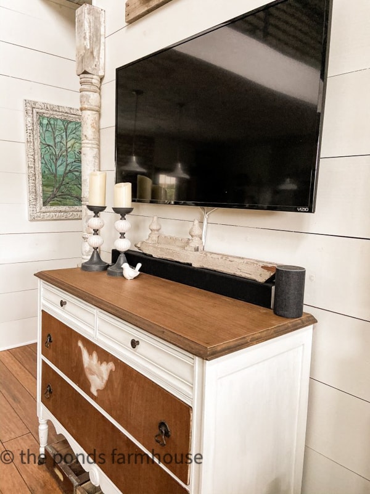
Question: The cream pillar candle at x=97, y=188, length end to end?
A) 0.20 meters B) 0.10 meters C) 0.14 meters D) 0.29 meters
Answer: C)

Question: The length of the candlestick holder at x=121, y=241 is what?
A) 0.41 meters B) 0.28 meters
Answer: B)

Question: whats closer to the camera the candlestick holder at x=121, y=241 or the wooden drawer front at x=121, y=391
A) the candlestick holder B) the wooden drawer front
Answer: B)

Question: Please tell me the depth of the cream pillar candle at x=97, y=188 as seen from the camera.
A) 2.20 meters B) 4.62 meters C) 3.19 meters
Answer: A)

